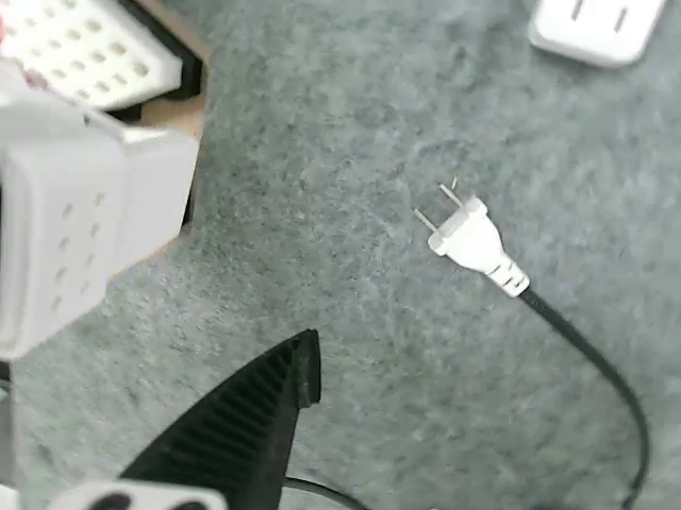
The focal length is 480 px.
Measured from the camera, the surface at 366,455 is 9 in away.
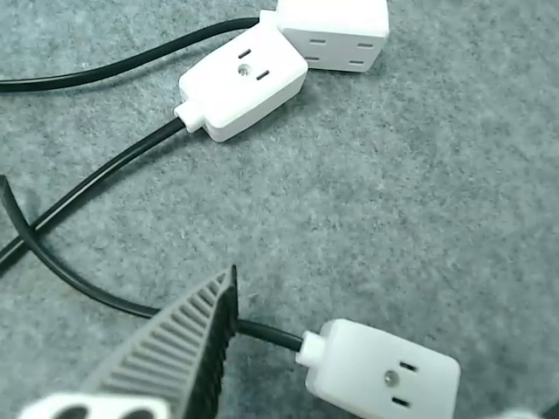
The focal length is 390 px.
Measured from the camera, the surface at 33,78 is 6 in away.
